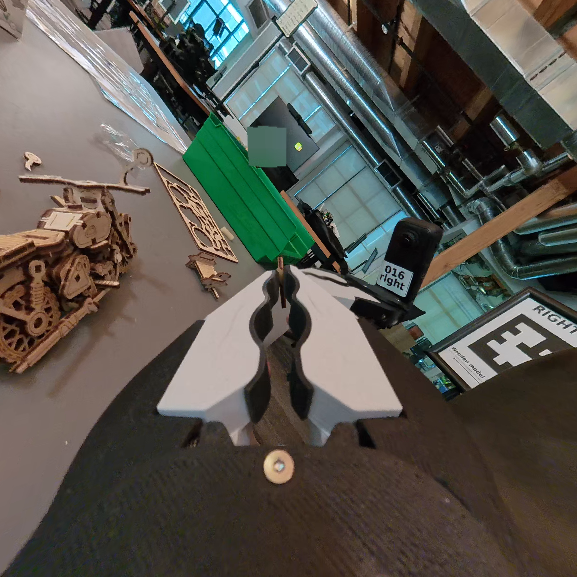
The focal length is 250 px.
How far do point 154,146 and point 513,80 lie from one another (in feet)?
9.190

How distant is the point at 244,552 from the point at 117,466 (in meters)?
0.032

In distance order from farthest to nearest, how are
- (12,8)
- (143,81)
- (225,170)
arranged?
1. (143,81)
2. (225,170)
3. (12,8)

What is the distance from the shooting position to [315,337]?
8.6 cm

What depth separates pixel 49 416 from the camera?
10.4cm

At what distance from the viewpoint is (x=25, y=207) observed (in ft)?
0.513

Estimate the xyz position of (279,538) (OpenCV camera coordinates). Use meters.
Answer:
(-0.001, 0.041, 0.041)

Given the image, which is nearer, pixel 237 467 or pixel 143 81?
pixel 237 467

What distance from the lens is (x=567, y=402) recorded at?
0.200 meters

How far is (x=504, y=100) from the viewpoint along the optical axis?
7.026ft

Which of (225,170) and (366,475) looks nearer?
(366,475)

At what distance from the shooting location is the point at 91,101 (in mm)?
331

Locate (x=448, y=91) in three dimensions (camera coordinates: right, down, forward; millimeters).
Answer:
(2305, -2831, 3788)

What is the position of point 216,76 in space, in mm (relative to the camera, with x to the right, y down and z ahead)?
(-1235, -3585, 4373)

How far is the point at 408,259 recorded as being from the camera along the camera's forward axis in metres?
0.269

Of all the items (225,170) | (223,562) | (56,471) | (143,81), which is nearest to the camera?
(223,562)

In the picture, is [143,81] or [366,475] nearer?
[366,475]

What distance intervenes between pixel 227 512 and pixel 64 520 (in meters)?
0.030

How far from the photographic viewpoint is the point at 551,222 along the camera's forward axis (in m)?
2.317

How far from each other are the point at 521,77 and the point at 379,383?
2.933 m

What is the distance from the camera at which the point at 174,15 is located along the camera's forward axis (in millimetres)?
3206

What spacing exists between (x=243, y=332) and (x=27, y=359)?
0.082m
